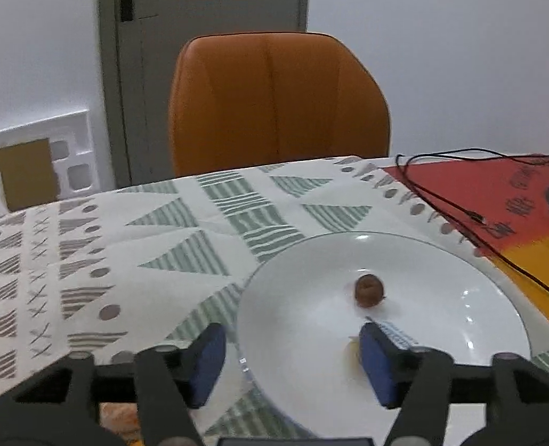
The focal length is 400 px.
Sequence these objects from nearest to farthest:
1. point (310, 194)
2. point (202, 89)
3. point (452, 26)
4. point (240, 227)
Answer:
point (240, 227) → point (310, 194) → point (202, 89) → point (452, 26)

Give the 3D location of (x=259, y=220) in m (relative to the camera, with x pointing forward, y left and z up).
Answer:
(0.410, 0.015, 0.003)

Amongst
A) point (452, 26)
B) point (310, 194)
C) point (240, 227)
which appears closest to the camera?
point (240, 227)

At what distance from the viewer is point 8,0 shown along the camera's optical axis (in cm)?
108.4

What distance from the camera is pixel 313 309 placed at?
0.970 ft

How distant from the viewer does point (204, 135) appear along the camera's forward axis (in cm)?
66.3

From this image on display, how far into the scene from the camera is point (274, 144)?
798 mm

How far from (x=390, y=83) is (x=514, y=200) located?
32.91 inches

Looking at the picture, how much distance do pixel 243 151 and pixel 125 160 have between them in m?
1.058

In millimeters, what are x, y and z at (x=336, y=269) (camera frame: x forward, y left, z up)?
(318, -50, -38)

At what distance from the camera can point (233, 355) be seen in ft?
0.871

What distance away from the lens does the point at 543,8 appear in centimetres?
62.8

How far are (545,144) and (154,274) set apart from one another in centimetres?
85.1

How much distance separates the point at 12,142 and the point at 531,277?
1702 millimetres

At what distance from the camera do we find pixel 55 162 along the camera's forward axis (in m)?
1.452

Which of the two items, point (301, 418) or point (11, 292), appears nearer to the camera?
point (301, 418)

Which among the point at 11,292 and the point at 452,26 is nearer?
the point at 11,292

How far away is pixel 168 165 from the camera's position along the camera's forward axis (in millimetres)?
1697

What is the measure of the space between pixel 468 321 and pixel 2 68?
168.9 centimetres

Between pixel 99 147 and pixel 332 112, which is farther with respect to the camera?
pixel 99 147

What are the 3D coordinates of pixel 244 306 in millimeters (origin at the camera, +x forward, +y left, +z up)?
(260, 20, -55)

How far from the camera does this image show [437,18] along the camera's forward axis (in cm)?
94.5

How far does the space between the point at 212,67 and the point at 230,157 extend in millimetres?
171
